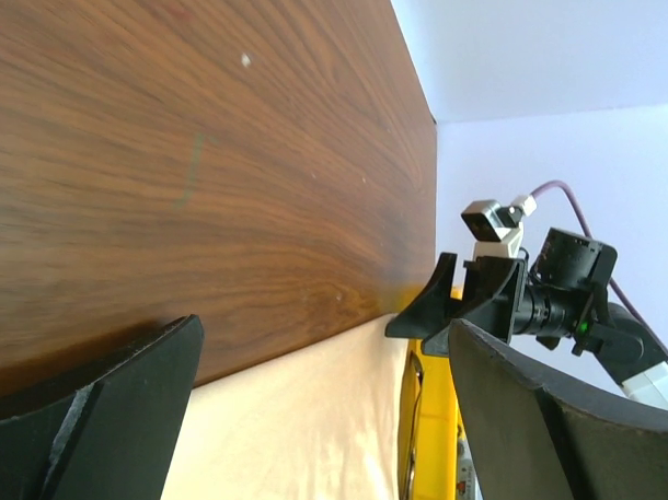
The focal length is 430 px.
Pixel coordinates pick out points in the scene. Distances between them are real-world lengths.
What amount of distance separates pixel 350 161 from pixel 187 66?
19.3 cm

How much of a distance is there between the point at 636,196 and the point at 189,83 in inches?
34.87

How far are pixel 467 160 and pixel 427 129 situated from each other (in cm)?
21.8

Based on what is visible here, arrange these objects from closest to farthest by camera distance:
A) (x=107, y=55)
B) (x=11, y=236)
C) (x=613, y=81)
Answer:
1. (x=11, y=236)
2. (x=107, y=55)
3. (x=613, y=81)

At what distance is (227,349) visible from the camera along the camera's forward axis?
184 millimetres

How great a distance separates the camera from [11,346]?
4.04 inches

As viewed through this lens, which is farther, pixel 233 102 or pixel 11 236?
pixel 233 102

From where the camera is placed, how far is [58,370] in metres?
0.113

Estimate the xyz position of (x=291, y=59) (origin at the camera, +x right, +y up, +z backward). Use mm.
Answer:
(-24, 107, -242)

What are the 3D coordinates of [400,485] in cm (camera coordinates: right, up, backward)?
(8.3, -29.6, -52.6)

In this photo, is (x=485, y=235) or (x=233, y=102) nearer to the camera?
(x=233, y=102)

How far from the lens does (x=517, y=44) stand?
0.593m

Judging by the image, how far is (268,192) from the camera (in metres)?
0.217

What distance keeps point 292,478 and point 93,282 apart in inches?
6.95

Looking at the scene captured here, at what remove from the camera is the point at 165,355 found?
11.9 cm

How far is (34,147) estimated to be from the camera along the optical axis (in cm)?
10.8

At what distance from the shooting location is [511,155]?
0.876 m

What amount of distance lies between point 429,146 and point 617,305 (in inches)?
16.57

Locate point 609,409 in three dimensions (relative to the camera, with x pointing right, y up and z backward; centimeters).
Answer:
(4.8, -2.8, -7.2)

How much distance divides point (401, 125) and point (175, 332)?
1.491 ft

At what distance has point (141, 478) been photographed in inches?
4.14

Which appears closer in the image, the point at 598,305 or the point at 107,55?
the point at 107,55

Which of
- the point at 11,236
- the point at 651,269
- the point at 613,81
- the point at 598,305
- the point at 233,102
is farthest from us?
the point at 651,269
